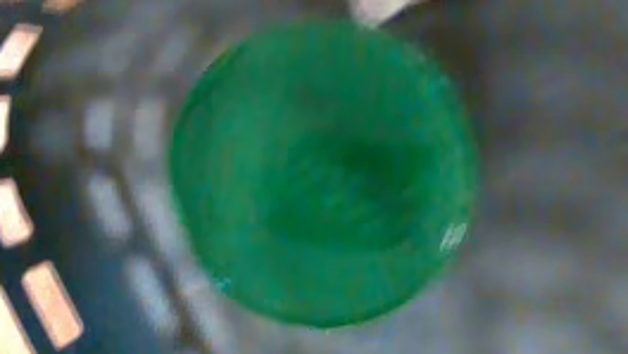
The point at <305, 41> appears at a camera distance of 0.158 m.
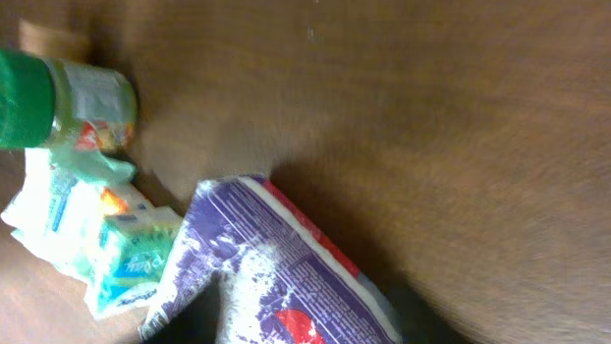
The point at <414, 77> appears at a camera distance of 0.154 m.
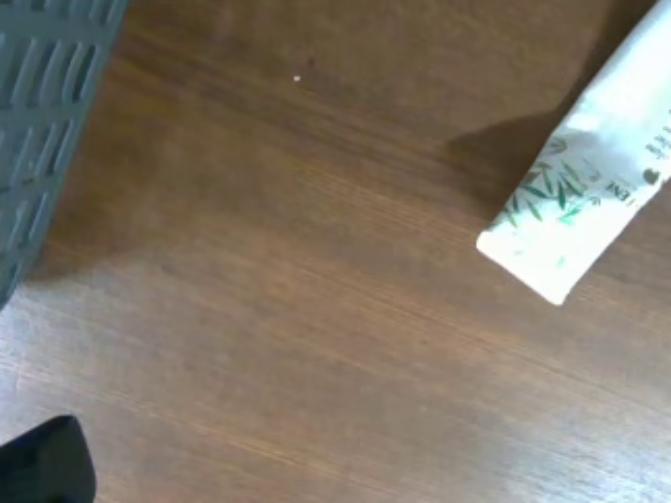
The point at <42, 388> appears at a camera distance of 0.405 m.
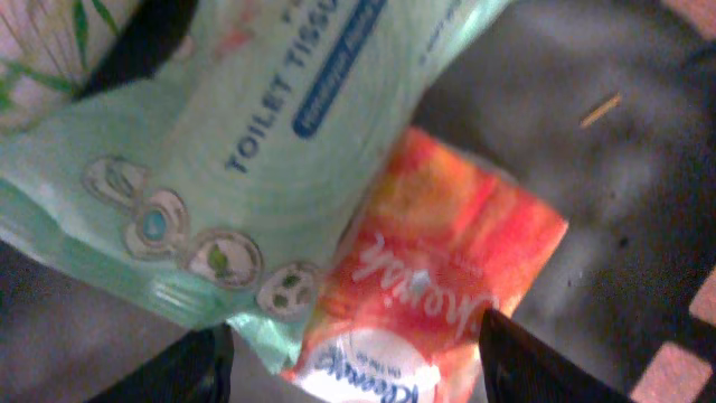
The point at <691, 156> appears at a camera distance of 0.109 m.
